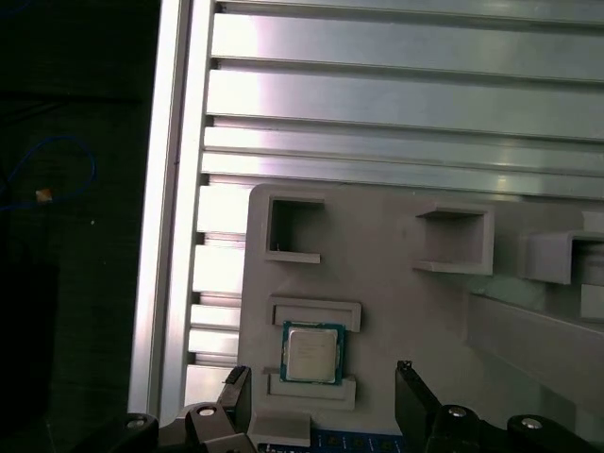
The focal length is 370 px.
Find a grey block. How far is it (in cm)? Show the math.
Position in the image: (284, 309)
Endpoints: (268, 310), (360, 317)
Apparent span = sqrt((360 - 268)**2 + (317 - 310)**2) = 92 px
Actual span ~ 5.6 cm
Depth = focal length * actual span / apparent span = 370 * 5.6 / 92 = 22.5 cm
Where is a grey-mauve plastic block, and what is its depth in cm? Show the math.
Position in the image: (561, 257)
Endpoints: (561, 232), (561, 283)
Apparent span = 283 - 232 = 51 px
Actual span ~ 2.8 cm
Depth = focal length * actual span / apparent span = 370 * 2.8 / 51 = 20.3 cm
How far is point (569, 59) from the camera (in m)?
0.249
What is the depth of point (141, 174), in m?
1.128
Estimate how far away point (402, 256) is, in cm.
24.1
